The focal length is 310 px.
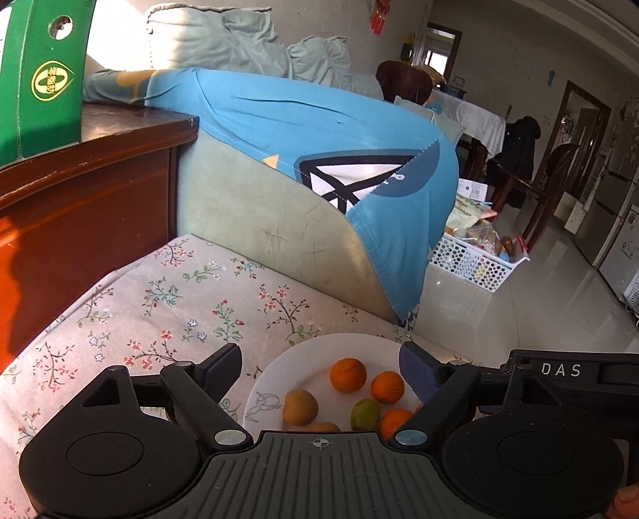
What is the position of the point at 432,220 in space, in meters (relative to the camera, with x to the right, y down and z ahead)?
(0.107, -0.038, 0.281)

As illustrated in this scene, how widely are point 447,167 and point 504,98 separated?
445.3 centimetres

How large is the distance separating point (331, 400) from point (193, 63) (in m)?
0.59

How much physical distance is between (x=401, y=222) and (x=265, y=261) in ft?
0.56

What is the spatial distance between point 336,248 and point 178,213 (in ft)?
0.74

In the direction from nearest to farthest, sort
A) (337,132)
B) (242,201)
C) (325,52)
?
(337,132) < (242,201) < (325,52)

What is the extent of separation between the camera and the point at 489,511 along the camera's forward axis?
1.31 inches

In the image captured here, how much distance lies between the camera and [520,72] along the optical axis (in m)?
3.01

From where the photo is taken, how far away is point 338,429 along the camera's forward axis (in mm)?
198

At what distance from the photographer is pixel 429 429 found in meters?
0.06

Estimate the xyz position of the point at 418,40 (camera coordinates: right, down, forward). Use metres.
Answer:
(1.011, -2.297, 2.506)

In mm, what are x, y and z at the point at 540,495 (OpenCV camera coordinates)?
(40, 42, 32)

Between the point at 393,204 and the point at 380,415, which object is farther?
the point at 393,204

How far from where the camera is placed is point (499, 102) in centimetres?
335.8

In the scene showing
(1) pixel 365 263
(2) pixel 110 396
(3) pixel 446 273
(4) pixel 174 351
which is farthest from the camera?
(3) pixel 446 273

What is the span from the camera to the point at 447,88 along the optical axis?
196.4 cm

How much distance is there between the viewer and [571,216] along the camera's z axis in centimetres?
251.9

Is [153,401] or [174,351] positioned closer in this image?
[153,401]

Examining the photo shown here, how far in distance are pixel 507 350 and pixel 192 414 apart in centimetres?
107.3

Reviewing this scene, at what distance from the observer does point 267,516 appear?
0.121 ft

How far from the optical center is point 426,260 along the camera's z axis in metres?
0.30

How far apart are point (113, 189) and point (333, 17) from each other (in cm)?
139.4

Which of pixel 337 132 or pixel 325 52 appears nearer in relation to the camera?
pixel 337 132
